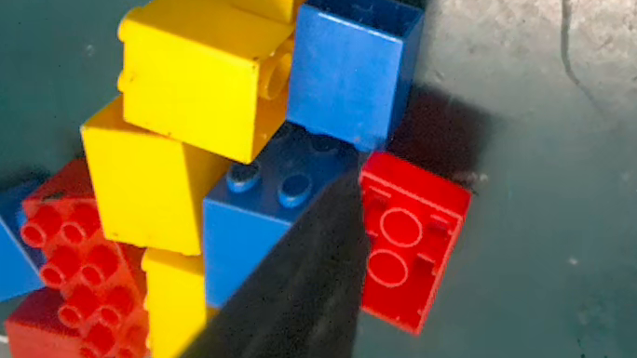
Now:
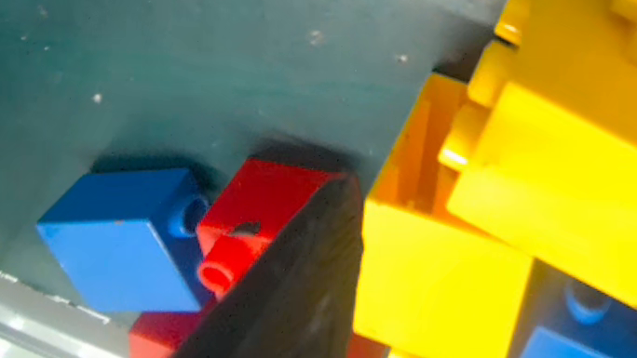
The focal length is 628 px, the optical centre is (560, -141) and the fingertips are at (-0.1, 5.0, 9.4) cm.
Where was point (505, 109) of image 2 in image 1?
[131, 39]
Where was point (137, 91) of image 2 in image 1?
out of view
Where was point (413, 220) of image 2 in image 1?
[110, 134]
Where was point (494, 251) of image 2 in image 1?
[160, 145]
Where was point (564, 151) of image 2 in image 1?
[170, 59]
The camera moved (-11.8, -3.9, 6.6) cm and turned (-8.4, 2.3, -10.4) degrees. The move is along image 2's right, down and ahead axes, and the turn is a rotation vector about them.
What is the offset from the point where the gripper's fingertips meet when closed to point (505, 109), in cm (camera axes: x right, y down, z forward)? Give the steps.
In image 1: (131, 39)
Lens distortion: small
Without the rotation = (131, 39) rotated by (8.4, -2.3, 10.4) degrees = (85, -135)
Disparity in x = 85 − 505 = -420 px
Pixels from centre = 85 − 560 = -475 px
Depth = (focal length × move right − pixels from centre × move ahead) / disparity = (628 × (-11.8) − (-475) × 6.6) / (-420) = (-7410.4 − (-3135)) / (-420) = -4275.4 / (-420) = 10.2 cm
Right of the camera ≈ -0.9 cm
Down from the camera ≈ 3.8 cm
Offset = (right, down, depth) − fingertips = (-0.9, 3.8, 10.2) − (-0.1, 5.0, 9.4) = (-0.8, -1.2, 0.8) cm
Would closing now pinch that exact spot? maybe
